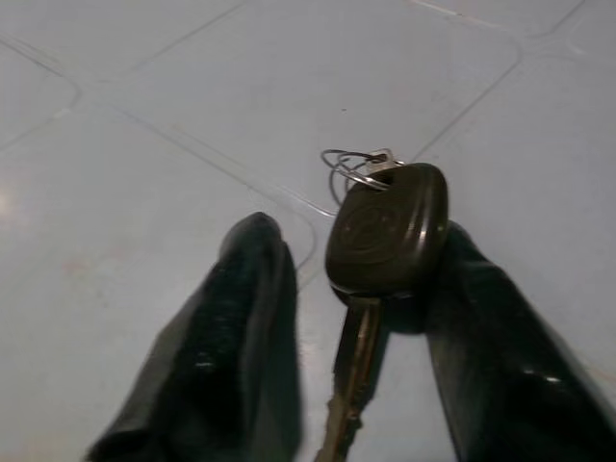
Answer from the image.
What is the depth value of the spot at pixel [532, 130]? 12.8 cm
What's the range from the camera to the spot at pixel [128, 219]? 11.7 cm
Camera distance of the spot at pixel [61, 186]? 12.5 cm
The spot at pixel [329, 221] farther than the spot at pixel [476, 274] by? 3.5 cm
